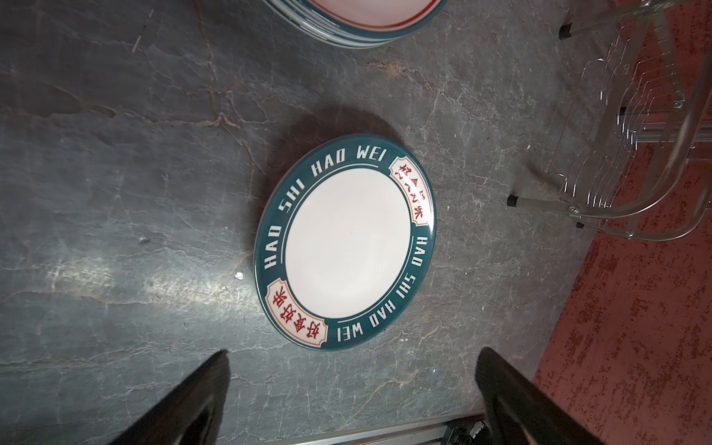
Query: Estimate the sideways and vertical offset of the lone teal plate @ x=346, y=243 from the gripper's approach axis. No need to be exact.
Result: The sideways and vertical offset from the gripper's axis to the lone teal plate @ x=346, y=243 is 1 cm left and 4 cm down.
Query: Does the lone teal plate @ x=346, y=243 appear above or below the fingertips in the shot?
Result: In the shot, the lone teal plate @ x=346, y=243 is above the fingertips.
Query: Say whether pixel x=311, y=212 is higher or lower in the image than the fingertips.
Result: In the image, pixel x=311, y=212 appears higher than the fingertips.
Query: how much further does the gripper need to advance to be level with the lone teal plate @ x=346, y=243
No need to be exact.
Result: Along where the gripper points, the separation between its tips and the lone teal plate is 14 cm.
